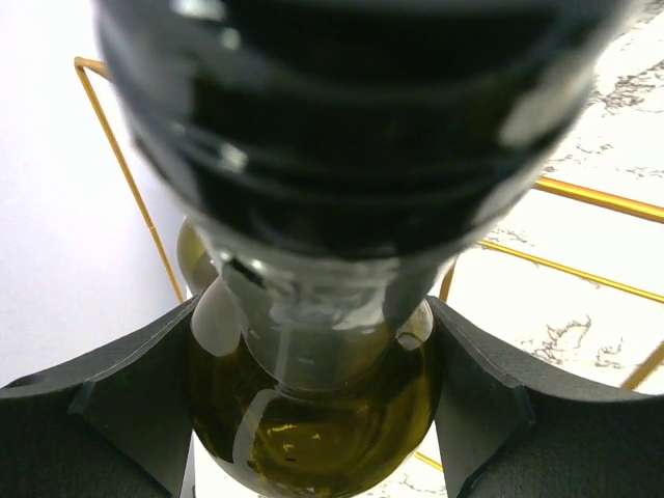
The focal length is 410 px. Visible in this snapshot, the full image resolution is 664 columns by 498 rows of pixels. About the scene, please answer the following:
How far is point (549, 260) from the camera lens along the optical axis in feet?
1.046

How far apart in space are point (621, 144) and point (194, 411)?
0.347 m

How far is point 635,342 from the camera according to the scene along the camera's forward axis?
0.291 metres

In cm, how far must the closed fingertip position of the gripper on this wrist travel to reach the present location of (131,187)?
25.0

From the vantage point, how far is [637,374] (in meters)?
0.288

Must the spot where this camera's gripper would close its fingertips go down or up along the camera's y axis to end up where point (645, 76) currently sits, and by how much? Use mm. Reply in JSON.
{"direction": "up", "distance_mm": 153}

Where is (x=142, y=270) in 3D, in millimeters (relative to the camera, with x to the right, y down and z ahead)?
(-218, 18, 457)

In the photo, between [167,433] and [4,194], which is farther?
[4,194]

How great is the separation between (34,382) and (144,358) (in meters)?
0.022

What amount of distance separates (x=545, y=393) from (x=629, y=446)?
1.5 centimetres

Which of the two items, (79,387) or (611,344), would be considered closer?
(79,387)

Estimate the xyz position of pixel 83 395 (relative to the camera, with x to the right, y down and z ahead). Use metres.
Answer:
(-0.044, 0.025, 0.070)

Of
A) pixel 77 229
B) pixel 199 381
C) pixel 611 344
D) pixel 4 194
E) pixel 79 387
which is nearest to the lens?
pixel 79 387

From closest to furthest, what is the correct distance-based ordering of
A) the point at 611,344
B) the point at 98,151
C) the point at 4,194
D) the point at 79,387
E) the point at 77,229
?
the point at 79,387 < the point at 611,344 < the point at 4,194 < the point at 77,229 < the point at 98,151

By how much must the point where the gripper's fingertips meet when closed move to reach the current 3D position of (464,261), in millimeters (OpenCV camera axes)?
(116, -12, 197)

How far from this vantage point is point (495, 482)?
0.080m

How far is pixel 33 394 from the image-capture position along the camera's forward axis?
6.1 centimetres

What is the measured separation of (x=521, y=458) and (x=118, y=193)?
0.474m

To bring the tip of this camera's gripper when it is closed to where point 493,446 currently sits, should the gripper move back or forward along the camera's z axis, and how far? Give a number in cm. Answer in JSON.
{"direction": "back", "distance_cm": 6.9}

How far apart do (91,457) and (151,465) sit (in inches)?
1.06

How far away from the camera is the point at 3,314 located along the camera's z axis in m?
0.327

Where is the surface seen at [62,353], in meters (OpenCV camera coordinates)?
(-0.247, 0.090, 0.364)

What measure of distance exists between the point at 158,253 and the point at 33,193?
0.143 m

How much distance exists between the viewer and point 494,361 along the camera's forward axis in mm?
86

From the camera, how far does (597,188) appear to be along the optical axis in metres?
0.310

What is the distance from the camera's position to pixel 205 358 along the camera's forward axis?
103 millimetres

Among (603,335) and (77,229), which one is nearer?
(603,335)
